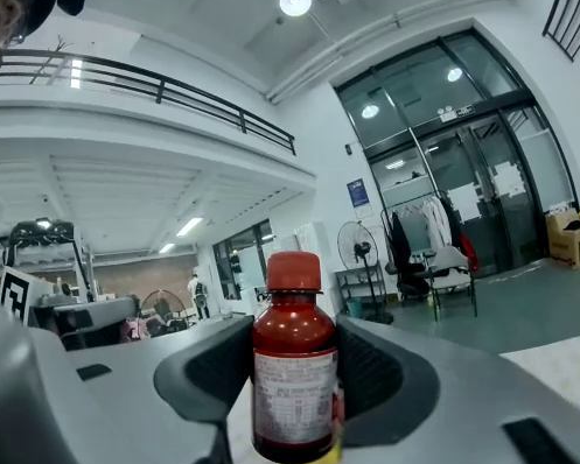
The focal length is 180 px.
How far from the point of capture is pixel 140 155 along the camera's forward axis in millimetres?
1380

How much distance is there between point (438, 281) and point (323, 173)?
2.794 metres

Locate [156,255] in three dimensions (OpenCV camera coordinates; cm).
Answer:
(-518.2, 91.8, 597.7)

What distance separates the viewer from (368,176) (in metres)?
3.009

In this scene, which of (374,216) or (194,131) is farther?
(374,216)

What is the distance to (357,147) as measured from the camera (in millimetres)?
3107

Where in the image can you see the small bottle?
(294, 379)

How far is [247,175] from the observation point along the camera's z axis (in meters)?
2.423

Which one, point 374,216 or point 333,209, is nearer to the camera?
point 374,216

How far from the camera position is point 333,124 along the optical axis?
337.8cm

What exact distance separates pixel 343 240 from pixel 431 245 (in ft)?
5.034

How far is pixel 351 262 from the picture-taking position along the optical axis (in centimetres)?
265.7

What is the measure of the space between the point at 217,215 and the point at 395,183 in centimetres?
427.3

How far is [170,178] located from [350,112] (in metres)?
3.870

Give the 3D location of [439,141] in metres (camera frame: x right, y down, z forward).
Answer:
(2.720, -1.668, 2.465)

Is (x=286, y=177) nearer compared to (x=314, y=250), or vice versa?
(x=286, y=177)

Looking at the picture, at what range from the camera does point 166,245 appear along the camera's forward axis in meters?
4.785

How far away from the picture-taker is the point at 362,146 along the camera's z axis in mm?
3252
